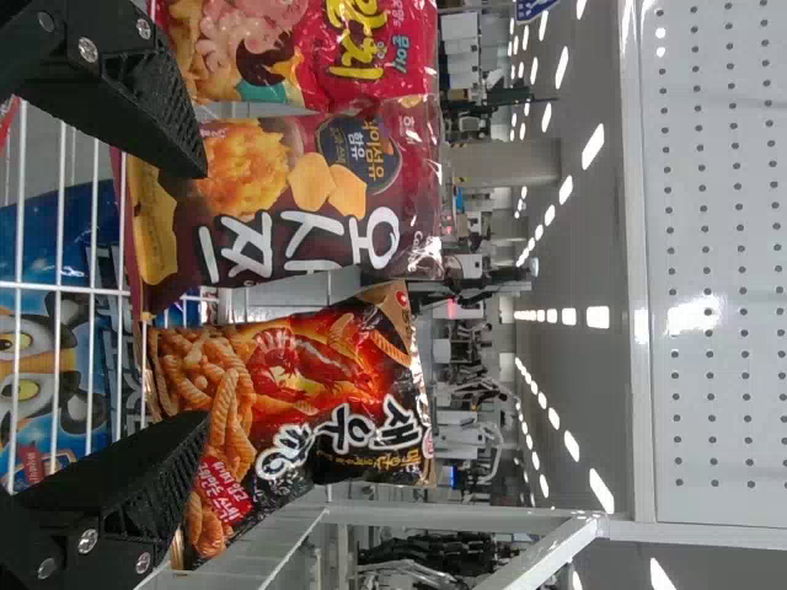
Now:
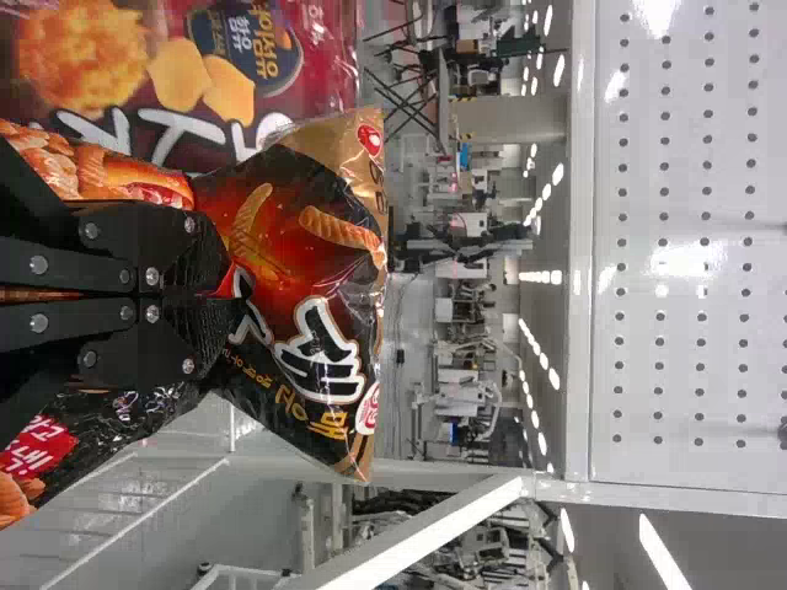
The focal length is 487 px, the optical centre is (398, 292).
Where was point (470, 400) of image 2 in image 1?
[470, 442]
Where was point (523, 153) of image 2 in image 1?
[513, 194]
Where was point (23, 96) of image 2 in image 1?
[196, 206]
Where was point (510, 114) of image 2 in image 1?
[504, 159]
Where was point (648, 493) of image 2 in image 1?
[710, 531]
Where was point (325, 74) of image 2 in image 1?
[417, 172]
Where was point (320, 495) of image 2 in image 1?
[326, 545]
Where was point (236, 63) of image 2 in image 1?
[353, 169]
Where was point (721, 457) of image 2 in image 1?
[772, 498]
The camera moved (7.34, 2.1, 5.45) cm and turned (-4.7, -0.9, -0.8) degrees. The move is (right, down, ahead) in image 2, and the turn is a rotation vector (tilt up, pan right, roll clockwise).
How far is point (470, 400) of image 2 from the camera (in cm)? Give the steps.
Match in image 1: (470, 442)
Lens distortion: small
Corrected for the turn = (470, 442) rotated by (4.7, 0.9, 0.8) degrees = (474, 401)
Disparity in x = 474 - 470 = 4 px, too small to triangulate
Depth by eye ~ 631.3 cm
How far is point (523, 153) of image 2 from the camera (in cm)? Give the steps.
Match in image 1: (513, 194)
Lens distortion: small
Corrected for the turn = (513, 194) rotated by (4.7, 0.9, 0.8) degrees = (525, 153)
Disparity in x = 525 - 523 = 2 px, too small to triangulate
Depth by eye ~ 633.1 cm
